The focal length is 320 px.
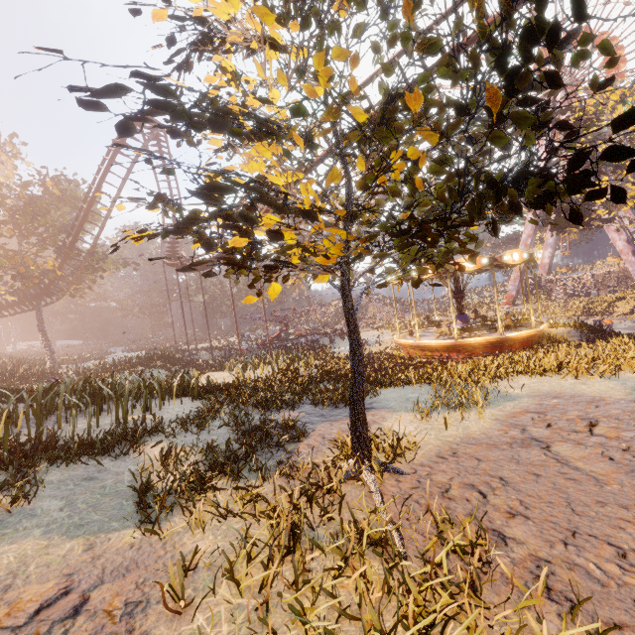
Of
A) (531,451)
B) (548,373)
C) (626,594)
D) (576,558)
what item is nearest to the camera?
(626,594)

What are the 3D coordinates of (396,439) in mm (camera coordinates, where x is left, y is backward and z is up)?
(-1297, -5219, -1998)

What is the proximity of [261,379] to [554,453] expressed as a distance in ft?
39.4

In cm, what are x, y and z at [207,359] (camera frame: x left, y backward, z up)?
(1175, -3403, -452)

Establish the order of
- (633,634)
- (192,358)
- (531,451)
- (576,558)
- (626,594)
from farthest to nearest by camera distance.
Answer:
(192,358) > (531,451) > (576,558) > (626,594) > (633,634)

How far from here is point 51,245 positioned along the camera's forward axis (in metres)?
28.9

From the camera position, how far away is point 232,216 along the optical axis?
8.54ft

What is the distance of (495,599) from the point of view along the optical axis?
2.51 m

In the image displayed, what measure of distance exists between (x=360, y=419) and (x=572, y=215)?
133 inches

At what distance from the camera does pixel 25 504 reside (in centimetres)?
394

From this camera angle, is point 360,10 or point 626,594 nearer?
point 626,594

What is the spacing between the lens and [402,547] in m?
3.06

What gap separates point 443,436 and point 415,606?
3818 millimetres

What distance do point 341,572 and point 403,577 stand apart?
51 centimetres

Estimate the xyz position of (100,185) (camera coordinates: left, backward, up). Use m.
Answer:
(17.45, -25.56, 10.66)

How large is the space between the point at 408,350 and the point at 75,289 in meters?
36.5

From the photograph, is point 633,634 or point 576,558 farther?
point 576,558

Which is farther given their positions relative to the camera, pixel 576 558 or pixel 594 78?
pixel 576 558

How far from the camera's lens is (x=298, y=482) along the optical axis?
454cm

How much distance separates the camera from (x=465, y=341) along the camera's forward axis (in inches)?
576

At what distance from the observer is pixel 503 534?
321 cm

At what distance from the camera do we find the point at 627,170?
2.25 metres

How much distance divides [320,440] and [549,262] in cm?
5593
